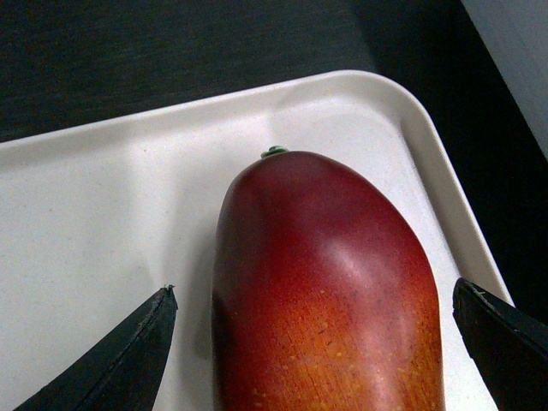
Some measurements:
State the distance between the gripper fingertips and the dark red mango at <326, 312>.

2.5 centimeters.

